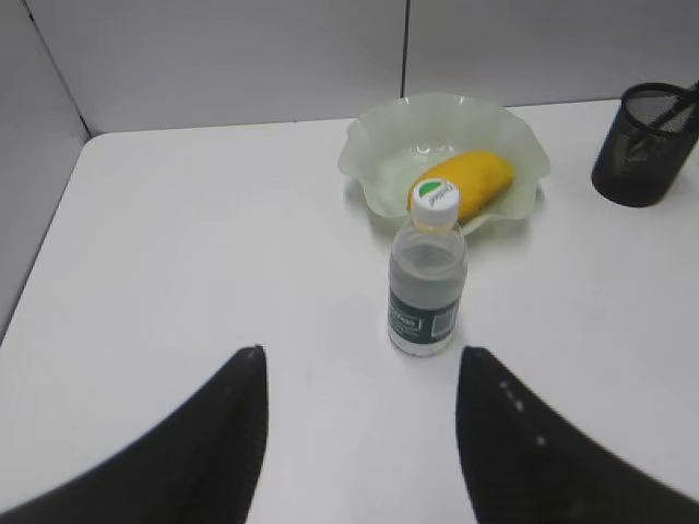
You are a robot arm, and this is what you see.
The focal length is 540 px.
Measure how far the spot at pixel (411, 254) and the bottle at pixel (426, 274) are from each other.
The straight-line distance between the spot at pixel (411, 254) and the bottle at pixel (426, 274) is 1.8 centimetres.
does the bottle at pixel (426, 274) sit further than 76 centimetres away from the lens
no
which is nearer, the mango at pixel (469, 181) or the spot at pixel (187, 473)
In this photo, of the mango at pixel (469, 181) and the spot at pixel (187, 473), the one closer to the camera is the spot at pixel (187, 473).
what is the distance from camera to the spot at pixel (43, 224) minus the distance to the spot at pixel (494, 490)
The distance from the camera to the spot at pixel (43, 224) exceeds that to the spot at pixel (494, 490) by 46.7 centimetres.
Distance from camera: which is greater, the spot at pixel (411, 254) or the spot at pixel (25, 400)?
Between the spot at pixel (411, 254) and the spot at pixel (25, 400), the more distant from the lens is the spot at pixel (25, 400).
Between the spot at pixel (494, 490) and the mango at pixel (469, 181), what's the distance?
The Euclidean distance from the spot at pixel (494, 490) to the mango at pixel (469, 181) measures 46.0 centimetres.
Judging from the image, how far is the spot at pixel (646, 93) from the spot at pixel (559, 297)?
In the real scene, the spot at pixel (646, 93) and the spot at pixel (559, 297) are separated by 23.3 centimetres, point to point.
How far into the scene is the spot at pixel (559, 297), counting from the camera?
The spot at pixel (559, 297) appears at a camera distance of 50.1 centimetres.
